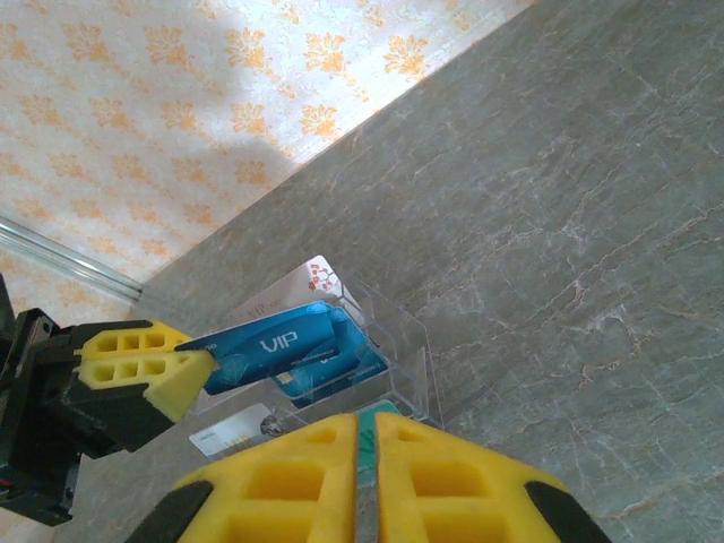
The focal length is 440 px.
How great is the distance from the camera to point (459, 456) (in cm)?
7.1

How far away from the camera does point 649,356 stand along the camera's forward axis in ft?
0.771

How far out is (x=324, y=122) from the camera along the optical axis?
0.591m

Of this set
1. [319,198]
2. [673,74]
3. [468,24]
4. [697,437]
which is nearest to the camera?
[697,437]

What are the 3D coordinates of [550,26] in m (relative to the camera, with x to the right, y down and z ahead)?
(0.178, -0.234, 0.425)

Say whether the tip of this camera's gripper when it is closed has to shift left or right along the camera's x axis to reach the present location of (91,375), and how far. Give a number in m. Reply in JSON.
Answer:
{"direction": "left", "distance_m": 0.138}

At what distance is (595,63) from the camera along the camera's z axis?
0.362 metres

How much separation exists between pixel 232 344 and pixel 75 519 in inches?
21.15

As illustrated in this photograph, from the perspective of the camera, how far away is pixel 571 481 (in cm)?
23.1

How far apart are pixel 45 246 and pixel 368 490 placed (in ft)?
2.579

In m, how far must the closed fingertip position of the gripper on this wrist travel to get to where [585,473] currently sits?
0.191

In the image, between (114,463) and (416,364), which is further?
(114,463)

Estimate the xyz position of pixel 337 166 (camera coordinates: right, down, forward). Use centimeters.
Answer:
(-3.7, -13.0, 56.9)

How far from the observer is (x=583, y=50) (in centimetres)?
38.0

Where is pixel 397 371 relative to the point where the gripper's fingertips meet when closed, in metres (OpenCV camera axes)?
(0.020, 0.033, 0.199)

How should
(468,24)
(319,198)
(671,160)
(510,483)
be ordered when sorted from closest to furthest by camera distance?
(510,483) < (671,160) < (468,24) < (319,198)

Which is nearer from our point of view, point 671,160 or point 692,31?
point 671,160

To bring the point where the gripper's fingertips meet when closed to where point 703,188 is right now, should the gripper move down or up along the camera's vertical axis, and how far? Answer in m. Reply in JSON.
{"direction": "up", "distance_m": 0.082}

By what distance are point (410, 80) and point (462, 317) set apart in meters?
0.340

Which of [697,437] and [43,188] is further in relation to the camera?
[43,188]

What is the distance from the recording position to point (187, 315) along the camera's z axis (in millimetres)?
659

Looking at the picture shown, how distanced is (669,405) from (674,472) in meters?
0.031

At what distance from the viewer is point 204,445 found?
1.160 ft

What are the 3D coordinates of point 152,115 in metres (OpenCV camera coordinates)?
(-0.290, -0.205, 0.593)

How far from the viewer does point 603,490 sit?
0.722 feet

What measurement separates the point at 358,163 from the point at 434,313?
259mm

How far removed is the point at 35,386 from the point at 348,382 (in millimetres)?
175
